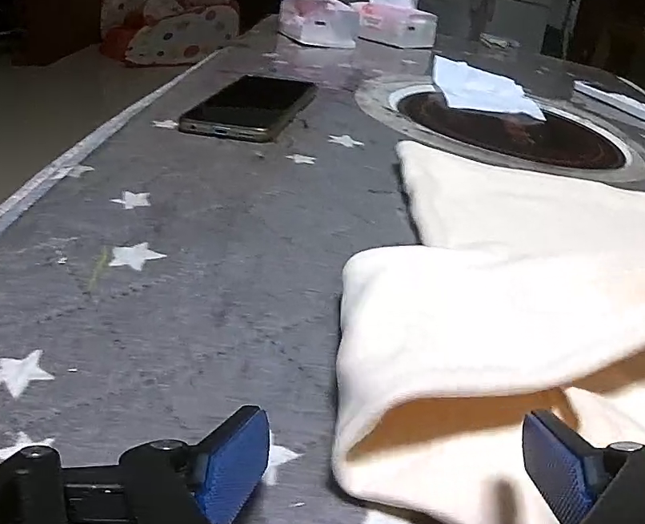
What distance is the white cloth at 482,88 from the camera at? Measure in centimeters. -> About 66.8 centimeters.
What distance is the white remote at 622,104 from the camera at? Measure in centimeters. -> About 72.7 centimeters.
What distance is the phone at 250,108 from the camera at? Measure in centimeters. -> About 47.0 centimeters.
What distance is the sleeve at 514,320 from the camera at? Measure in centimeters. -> About 20.4 centimeters.
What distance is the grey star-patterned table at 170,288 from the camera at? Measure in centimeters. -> About 25.4 centimeters.
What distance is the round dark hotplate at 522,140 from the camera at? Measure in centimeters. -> About 53.4 centimeters.
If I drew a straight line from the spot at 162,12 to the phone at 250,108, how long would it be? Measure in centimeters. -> About 363.7 centimeters.
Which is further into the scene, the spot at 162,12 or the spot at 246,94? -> The spot at 162,12.
